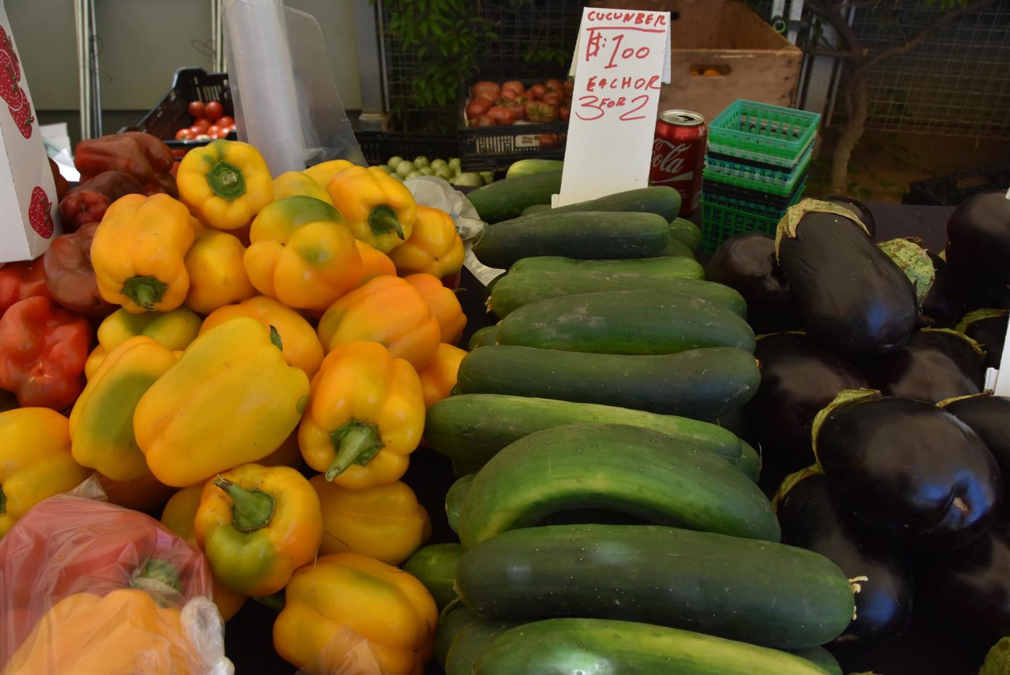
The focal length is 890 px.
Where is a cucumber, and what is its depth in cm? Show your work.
Position in the image: (659, 583)
Edge pixels: (459, 565), (853, 601)
Apparent span = √((853 − 459)² + (601 − 565)²) = 396 px
Physical span ≈ 22.2 cm
Depth = focal length × physical span / apparent span = 890 × 22.2 / 396 = 49.9 cm
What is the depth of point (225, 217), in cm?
69.1
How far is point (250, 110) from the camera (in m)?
0.866
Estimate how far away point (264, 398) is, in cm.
56.9
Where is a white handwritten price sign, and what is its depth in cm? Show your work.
Position in the image: (614, 101)
Edge pixels: (592, 198), (632, 12)
Apparent span = √((632 − 592)² + (198 − 12)²) = 190 px
Physical span ≈ 18.0 cm
Depth = focal length × physical span / apparent span = 890 × 18.0 / 190 = 84.3 cm
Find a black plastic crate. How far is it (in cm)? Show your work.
Position in the image: (180, 106)
Edge pixels: (120, 130), (227, 74)
Apparent span = √((227 − 120)² + (130 − 74)²) = 121 px
Physical span ≈ 21.7 cm
Depth = focal length × physical span / apparent span = 890 × 21.7 / 121 = 159.6 cm
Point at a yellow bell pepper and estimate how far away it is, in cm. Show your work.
Position in the image: (220, 403)
Edge pixels: (148, 464), (281, 352)
Apparent span = √((281 − 148)² + (464 − 352)²) = 174 px
Physical span ≈ 11.0 cm
Depth = focal length × physical span / apparent span = 890 × 11.0 / 174 = 56.3 cm
